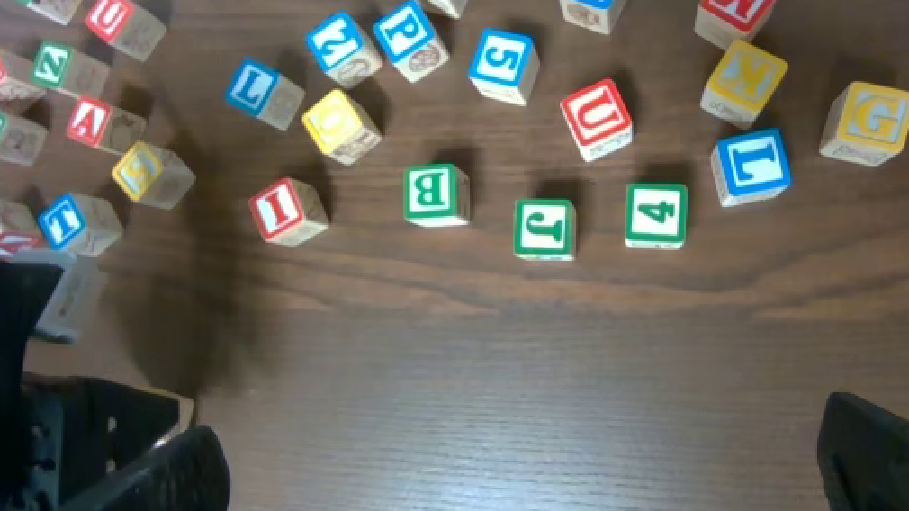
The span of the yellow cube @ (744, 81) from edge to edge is 0.030m.
